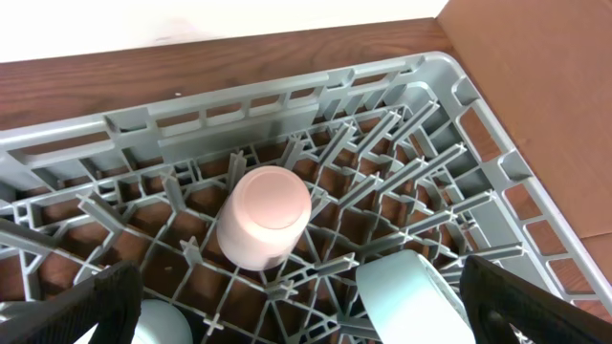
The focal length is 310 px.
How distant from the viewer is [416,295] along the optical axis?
0.210 metres

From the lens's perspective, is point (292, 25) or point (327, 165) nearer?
point (327, 165)

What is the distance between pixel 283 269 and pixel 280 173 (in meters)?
0.111

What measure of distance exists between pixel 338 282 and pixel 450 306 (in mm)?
120

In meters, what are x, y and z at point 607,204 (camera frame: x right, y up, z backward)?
(0.380, -0.042, -0.385)

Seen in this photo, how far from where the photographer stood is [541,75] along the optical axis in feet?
1.364

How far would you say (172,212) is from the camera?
0.284m

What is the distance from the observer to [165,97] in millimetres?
352

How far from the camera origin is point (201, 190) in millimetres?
315

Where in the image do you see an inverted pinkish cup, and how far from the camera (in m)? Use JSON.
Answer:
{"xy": [263, 215], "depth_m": 0.213}

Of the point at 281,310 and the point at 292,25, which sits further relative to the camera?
the point at 292,25

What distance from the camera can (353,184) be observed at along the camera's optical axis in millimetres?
347

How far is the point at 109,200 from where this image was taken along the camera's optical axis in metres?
0.281

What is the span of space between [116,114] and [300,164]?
0.188 m

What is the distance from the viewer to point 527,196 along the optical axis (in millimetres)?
325

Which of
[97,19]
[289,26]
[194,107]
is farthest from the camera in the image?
[289,26]

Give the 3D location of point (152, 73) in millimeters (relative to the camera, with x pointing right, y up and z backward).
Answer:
(-176, 114, -361)

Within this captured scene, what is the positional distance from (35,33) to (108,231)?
217 millimetres
